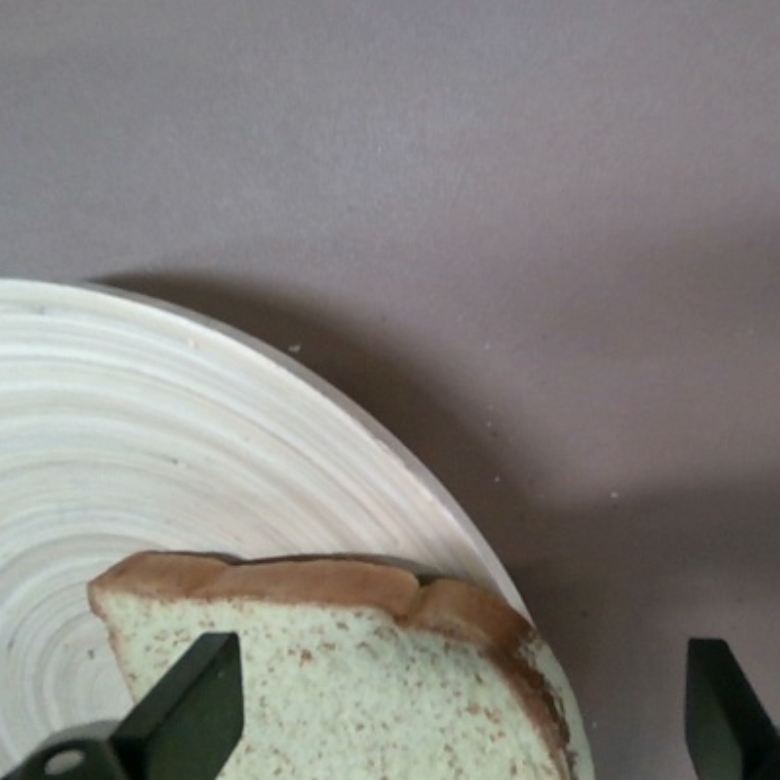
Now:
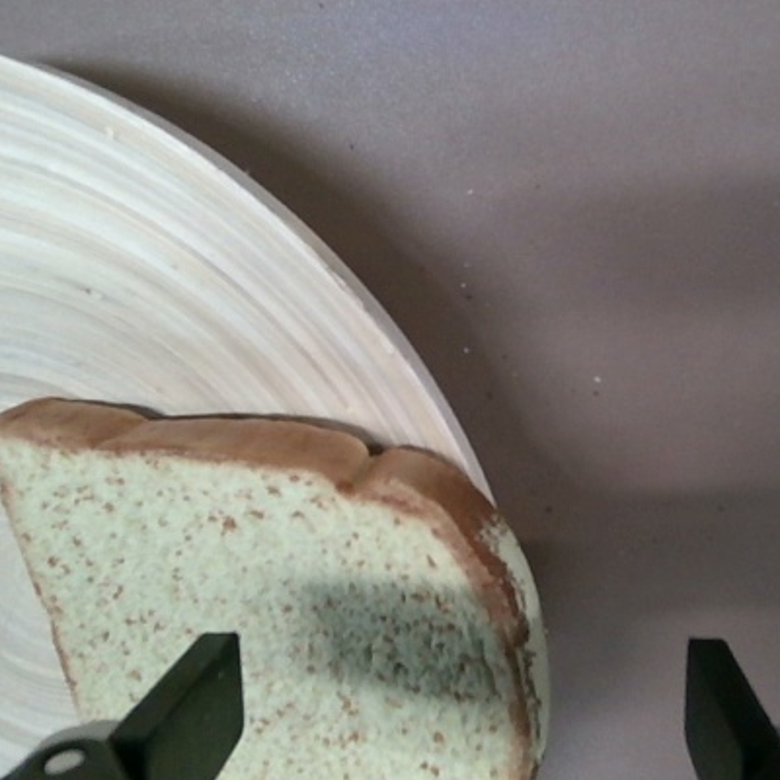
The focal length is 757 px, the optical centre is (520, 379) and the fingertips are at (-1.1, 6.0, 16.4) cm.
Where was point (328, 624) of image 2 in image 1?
[396, 739]
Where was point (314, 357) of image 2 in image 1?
[367, 505]
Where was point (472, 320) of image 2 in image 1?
[499, 453]
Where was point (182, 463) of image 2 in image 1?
[263, 606]
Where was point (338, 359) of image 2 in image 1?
[386, 506]
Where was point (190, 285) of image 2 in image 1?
[258, 452]
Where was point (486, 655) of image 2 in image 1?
[533, 758]
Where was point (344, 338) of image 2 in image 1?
[389, 489]
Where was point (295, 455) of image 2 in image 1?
[357, 593]
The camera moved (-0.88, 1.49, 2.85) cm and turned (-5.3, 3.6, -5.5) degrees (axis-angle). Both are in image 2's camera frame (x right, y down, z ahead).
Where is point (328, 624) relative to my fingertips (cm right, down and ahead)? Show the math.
Match in image 1: (396, 739)
Lens distortion: small
Without the rotation = (396, 739) rotated by (5.3, -3.6, 5.5) degrees = (322, 646)
Shift in y = 646 − 624 = 22 px
Pixels from centre = 646 − 379 = 267 px
Depth = (focal length × move down − pixels from centre × move ahead) / shift = (757 × 1.49 − 267 × 2.85) / 22 = (1127.93 − 760.95) / 22 = 366.98 / 22 = 16.7 cm
Right of the camera = (x − centre x) × depth / focal length = (328 − 520) × 16.7 / 757 = -4.2 cm
Down from the camera = (y − centre y) × depth / focal length = (624 − 379) × 16.7 / 757 = 5.4 cm
From the fingertips = (right, down, depth) − fingertips = (-4.2, 5.4, 16.7) − (-1.1, 6.0, 16.4) = (-3.1, -0.6, 0.3) cm
Between the fingers? maybe
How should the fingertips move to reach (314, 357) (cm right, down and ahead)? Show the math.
Match in image 1: (367, 505)
Lens distortion: small
Without the rotation = (367, 505) rotated by (5.3, -3.6, 5.5) degrees = (311, 418)
Shift in y = 418 − 357 = 61 px
Pixels from centre = 418 − 379 = 39 px
Depth = (focal length × move down − pixels from centre × move ahead) / shift = (757 × 1.49 − 39 × 2.85) / 61 = (1127.93 − 111.15) / 61 = 1016.78 / 61 = 16.7 cm
Right of the camera = (x − centre x) × depth / focal length = (314 − 520) × 16.7 / 757 = -4.5 cm
Down from the camera = (y − centre y) × depth / focal length = (357 − 379) × 16.7 / 757 = -0.5 cm
From the fingertips = (right, down, depth) − fingertips = (-4.5, -0.5, 16.7) − (-1.1, 6.0, 16.4) = (-3.4, -6.5, 0.3) cm
Between the fingers? no
